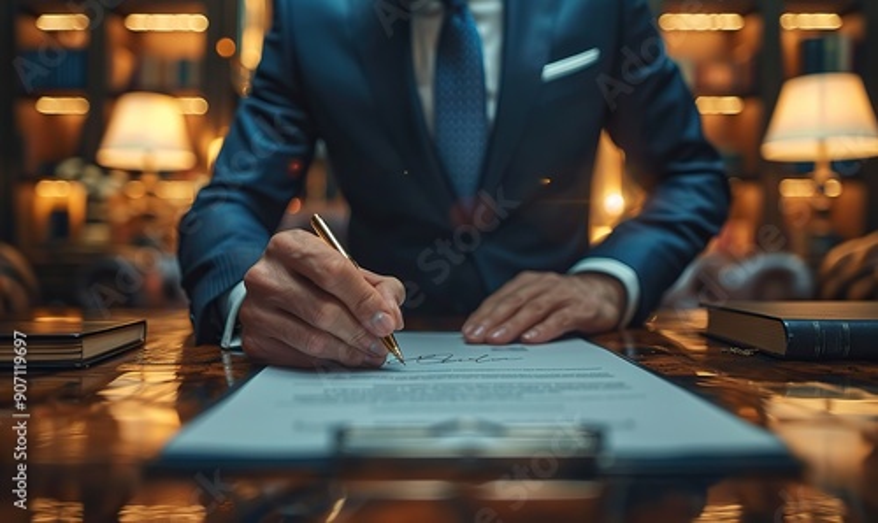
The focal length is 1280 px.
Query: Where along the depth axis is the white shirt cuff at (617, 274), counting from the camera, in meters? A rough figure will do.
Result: 1.35 meters
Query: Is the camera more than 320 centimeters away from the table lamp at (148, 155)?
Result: yes
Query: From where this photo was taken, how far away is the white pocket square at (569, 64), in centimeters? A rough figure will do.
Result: 154 centimeters
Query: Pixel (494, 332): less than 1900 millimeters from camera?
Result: yes
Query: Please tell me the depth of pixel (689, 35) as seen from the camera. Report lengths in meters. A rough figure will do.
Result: 4.80 meters
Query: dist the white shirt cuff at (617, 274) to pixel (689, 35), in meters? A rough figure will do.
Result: 3.63 meters
